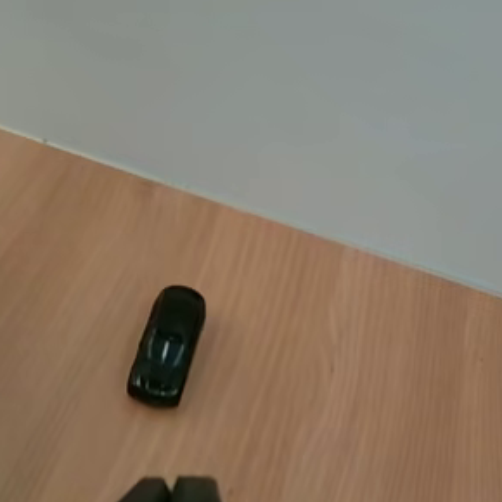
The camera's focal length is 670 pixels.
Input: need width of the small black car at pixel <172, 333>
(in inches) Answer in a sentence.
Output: A grasp on the small black car at pixel <172, 333> requires a jaw opening of about 1.1 in.
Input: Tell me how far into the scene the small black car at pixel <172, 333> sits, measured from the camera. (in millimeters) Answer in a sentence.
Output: The distance from the camera to the small black car at pixel <172, 333> is 338 mm.
